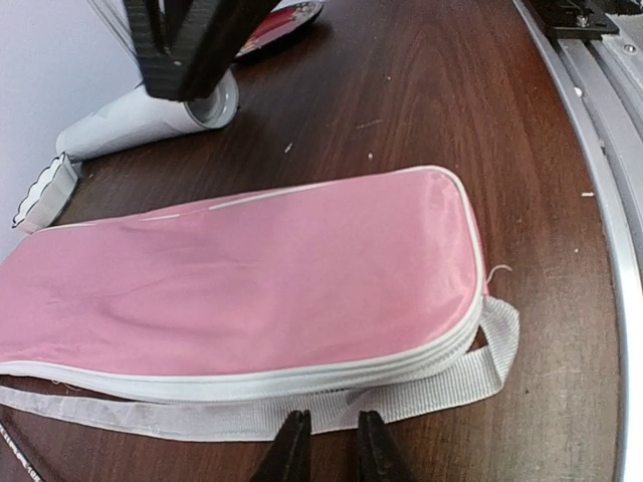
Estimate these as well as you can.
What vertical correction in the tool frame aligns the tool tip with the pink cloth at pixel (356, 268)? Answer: up by 0.025 m
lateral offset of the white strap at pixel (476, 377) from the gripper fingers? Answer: right by 0.052 m
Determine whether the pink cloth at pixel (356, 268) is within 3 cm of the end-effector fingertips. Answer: no
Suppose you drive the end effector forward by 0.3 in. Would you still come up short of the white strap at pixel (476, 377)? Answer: yes
